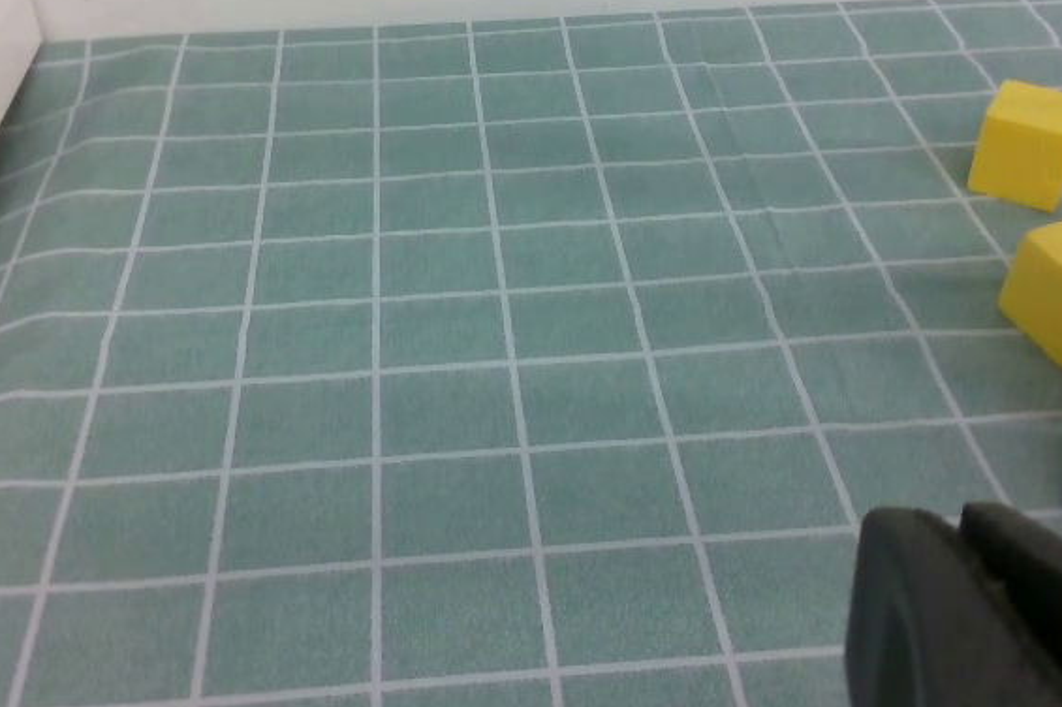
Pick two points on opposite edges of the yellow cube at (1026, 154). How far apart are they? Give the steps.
Real size ≈ 5.0 cm
Edge pixels: (1014, 200), (1044, 89)
Size in the image = √((1044 - 1014)² + (200 - 89)²) = 115 px
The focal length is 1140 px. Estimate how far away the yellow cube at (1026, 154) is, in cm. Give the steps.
Depth = focal length · real size / size in the image = 1140 · 5.0 / 115 = 49.6 cm
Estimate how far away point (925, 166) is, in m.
0.535
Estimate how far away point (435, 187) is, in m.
0.530
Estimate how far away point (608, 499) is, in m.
0.376
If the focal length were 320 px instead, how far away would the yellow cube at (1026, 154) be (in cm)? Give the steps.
Depth = focal length · real size / size in the image = 320 · 5.0 / 115 = 13.9 cm
